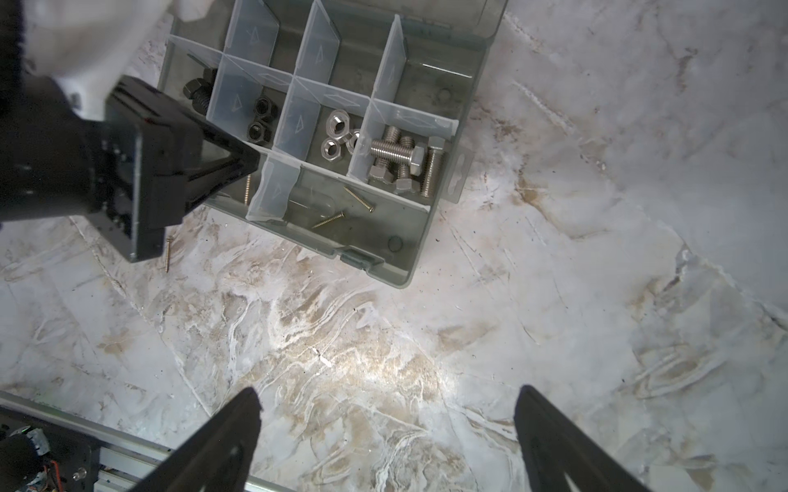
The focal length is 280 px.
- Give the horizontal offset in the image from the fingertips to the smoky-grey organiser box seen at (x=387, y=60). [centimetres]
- 0.2 centimeters to the right
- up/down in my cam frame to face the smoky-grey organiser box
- up
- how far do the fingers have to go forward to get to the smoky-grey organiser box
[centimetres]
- approx. 20.1 centimeters
